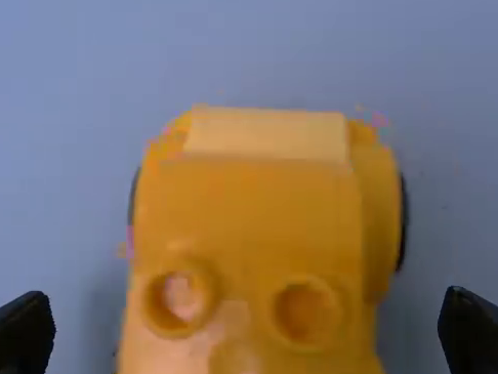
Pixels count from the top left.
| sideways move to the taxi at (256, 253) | Right 2 mm. |
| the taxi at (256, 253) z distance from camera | 69 mm. |
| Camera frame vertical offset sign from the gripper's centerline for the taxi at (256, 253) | Up. |
